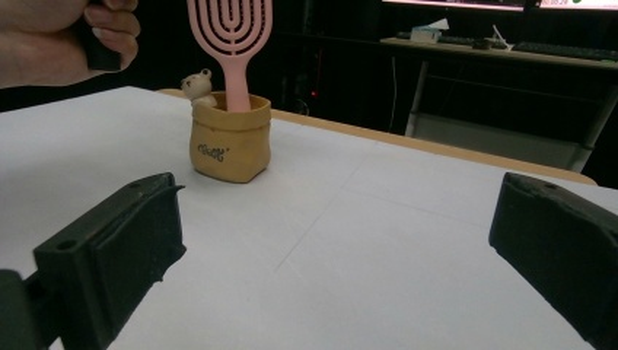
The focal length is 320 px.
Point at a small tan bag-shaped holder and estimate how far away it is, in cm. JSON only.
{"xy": [231, 134], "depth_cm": 29.8}
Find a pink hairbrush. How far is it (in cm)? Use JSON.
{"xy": [231, 22], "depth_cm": 27.1}
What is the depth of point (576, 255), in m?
0.066
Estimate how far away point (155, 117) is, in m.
0.484
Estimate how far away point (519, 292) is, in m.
0.216
